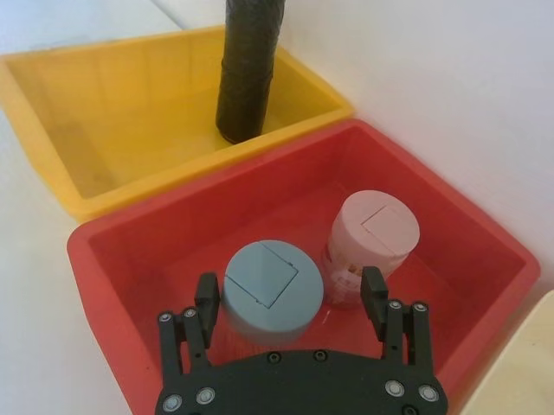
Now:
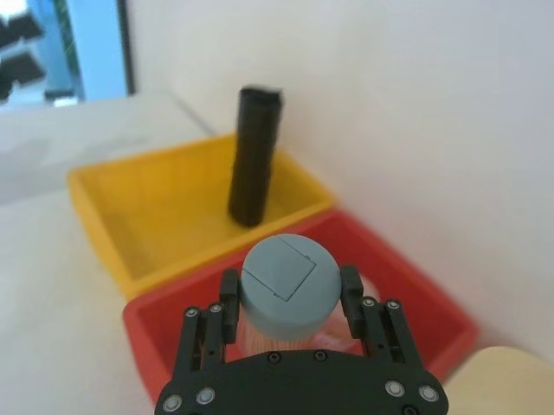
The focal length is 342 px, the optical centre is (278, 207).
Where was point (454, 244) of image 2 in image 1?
[522, 155]
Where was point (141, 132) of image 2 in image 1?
[106, 30]
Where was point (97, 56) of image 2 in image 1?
out of view
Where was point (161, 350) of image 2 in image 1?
[132, 292]
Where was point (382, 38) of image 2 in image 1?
out of view
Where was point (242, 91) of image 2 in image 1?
out of view
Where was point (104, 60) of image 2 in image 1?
out of view
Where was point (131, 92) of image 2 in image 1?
out of view
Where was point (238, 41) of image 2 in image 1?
out of view
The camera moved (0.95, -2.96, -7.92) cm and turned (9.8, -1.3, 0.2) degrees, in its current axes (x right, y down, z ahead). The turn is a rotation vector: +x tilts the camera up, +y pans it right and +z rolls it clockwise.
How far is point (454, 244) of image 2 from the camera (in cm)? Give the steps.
In image 1: (522, 155)
Lens distortion: small
Corrected for the turn = (522, 155) rotated by (-9.8, 1.3, -0.2) degrees = (531, 213)
Parallax in x = 531 − 454 = 77 px
Pixels from centre = 531 − 278 = 253 px
Depth = (focal length × move right − pixels from centre × move ahead) ÷ parallax = (342 × 0.95 − 253 × (-7.92)) ÷ 77 = (324.9 − (-2003.76)) ÷ 77 = 2328.66 ÷ 77 = 30.2 cm
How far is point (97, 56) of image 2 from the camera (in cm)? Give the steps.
In image 1: out of view, so can't triangulate
Estimated depth ≈ 126.4 cm
